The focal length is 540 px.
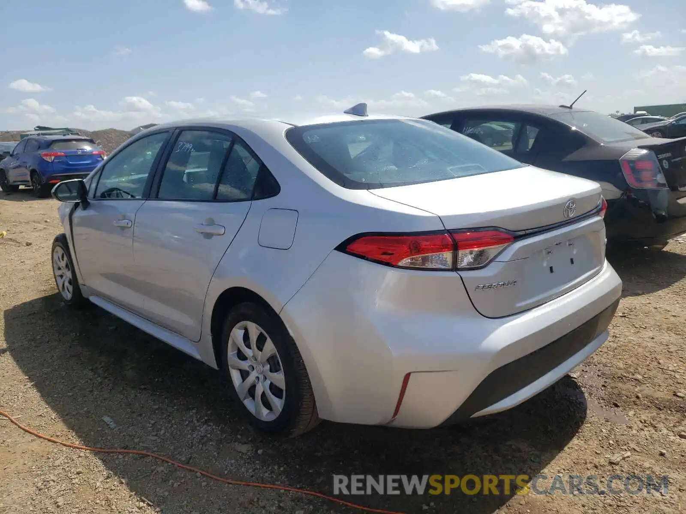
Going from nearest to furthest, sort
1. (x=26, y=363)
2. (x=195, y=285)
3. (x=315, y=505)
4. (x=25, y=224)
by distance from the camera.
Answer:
1. (x=315, y=505)
2. (x=195, y=285)
3. (x=26, y=363)
4. (x=25, y=224)

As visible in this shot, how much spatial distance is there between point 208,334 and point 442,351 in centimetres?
143

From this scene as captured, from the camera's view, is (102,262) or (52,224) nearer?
(102,262)

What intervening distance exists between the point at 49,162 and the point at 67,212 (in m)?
9.82

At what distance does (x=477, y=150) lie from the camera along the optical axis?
10.4 ft

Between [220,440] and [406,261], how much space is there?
147cm

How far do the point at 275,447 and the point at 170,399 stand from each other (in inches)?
34.3

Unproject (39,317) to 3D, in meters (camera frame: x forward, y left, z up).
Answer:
(4.73, 2.65, -0.53)

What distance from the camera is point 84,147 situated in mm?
13516

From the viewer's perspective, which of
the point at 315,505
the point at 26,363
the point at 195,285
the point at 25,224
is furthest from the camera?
the point at 25,224

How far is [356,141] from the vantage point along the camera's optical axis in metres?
2.84

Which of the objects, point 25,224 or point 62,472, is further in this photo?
point 25,224

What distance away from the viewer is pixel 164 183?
338 cm

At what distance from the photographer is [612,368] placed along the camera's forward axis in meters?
3.35

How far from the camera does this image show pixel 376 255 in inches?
83.3

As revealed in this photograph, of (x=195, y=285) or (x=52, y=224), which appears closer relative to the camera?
(x=195, y=285)

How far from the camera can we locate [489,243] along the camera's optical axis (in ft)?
6.91

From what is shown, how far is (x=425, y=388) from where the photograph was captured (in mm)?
2117

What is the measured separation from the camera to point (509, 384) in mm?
2195

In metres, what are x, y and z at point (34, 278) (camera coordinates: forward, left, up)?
(6.00, 3.42, -0.24)

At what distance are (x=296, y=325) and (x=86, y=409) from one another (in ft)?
5.45

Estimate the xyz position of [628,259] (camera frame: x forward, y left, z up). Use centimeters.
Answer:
(558, -294, -3)

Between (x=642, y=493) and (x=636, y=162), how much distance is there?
345cm
